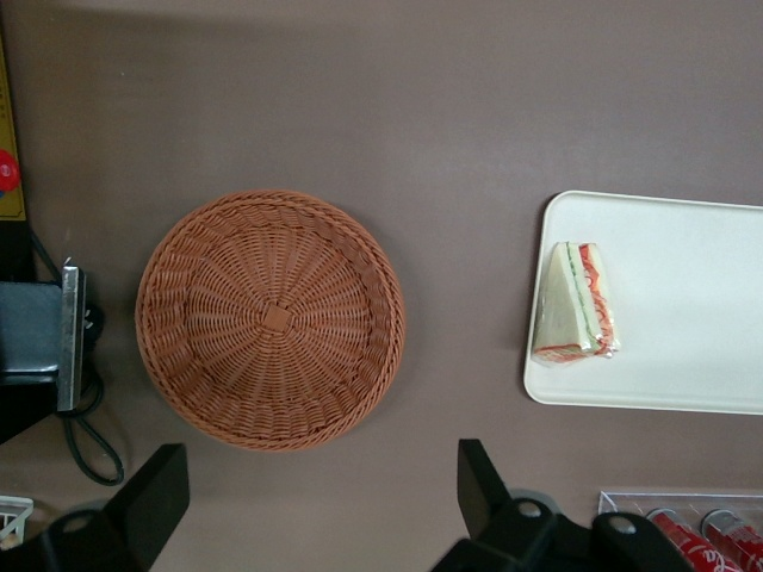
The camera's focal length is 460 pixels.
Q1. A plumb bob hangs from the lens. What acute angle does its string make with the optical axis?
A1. 8°

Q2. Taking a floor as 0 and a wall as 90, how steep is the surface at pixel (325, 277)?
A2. 2°

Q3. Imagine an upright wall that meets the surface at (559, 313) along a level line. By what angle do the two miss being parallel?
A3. 5°

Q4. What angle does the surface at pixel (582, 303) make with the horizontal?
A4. 46°

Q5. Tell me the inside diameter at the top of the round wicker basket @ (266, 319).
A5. 10.8 in

